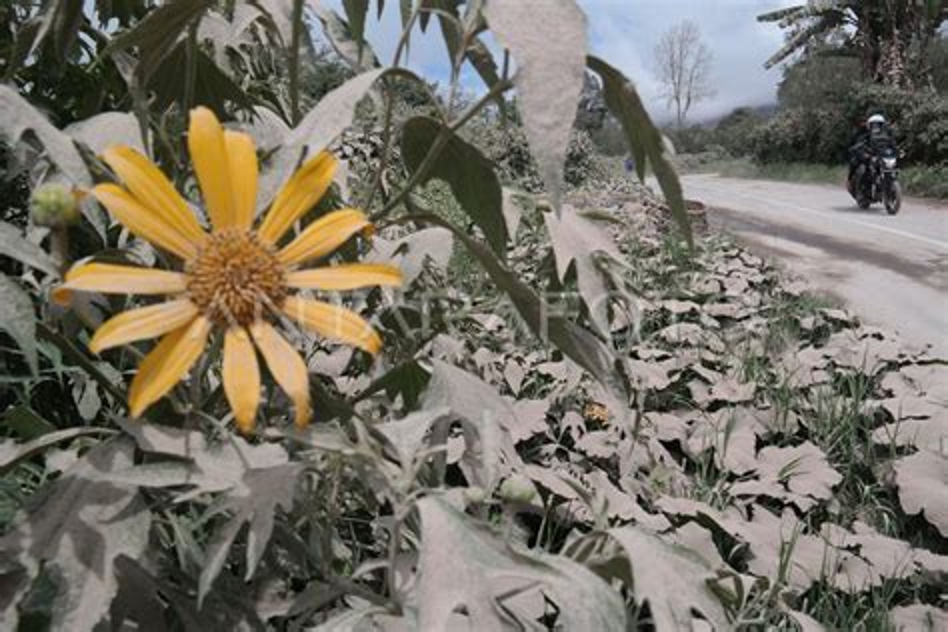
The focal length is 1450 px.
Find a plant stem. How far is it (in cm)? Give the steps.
Position in the image: (441, 147)
Endpoints: (377, 219), (509, 81)
Span in pixels = sqrt((509 - 377)^2 + (219 - 81)^2) = 191 px
True span ≈ 7.6 cm
Distance = focal length * true span / span in pixels = 1450 * 7.6 / 191 = 57.7 cm
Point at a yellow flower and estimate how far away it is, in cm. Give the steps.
Position in the image: (229, 269)
Endpoints: (101, 185), (373, 353)
Span in pixels = sqrt((373 - 101)^2 + (353 - 185)^2) = 320 px
True span ≈ 11.6 cm
Distance = focal length * true span / span in pixels = 1450 * 11.6 / 320 = 52.6 cm
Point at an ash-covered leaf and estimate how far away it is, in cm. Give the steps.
Position in the image: (643, 137)
Endpoints: (595, 57), (691, 241)
Span in pixels = sqrt((691 - 595)^2 + (241 - 57)^2) = 208 px
True span ≈ 7.9 cm
Distance = focal length * true span / span in pixels = 1450 * 7.9 / 208 = 55.1 cm
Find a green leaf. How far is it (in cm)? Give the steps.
Position in the image: (543, 315)
Endpoints: (421, 217), (623, 389)
Span in pixels = sqrt((623 - 421)^2 + (389 - 217)^2) = 265 px
True span ≈ 10.7 cm
Distance = focal length * true span / span in pixels = 1450 * 10.7 / 265 = 58.5 cm
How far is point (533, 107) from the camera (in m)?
0.475
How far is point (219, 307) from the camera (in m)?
0.522
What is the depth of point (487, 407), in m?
0.630
